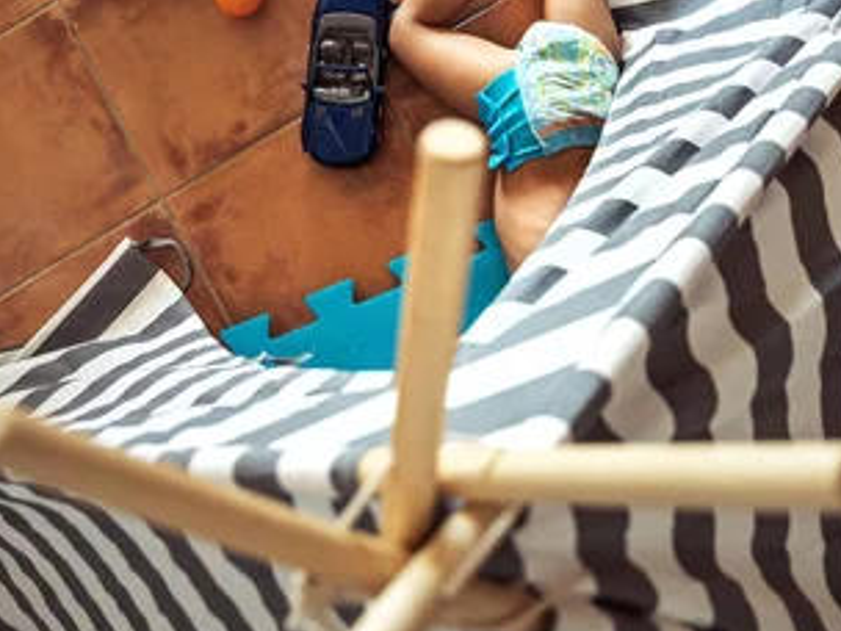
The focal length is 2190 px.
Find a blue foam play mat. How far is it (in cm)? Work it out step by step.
Location: (363, 319)
Opposite edges: (233, 352), (507, 272)
Size in the image = sqrt((507 - 233)**2 + (352 - 272)**2) = 285 px
Actual size ~ 33.7 cm
Distance from the camera = focal length * actual size / size in the image = 2190 * 33.7 / 285 = 259.0 cm
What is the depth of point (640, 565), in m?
1.72
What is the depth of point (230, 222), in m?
2.66
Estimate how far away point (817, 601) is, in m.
1.83
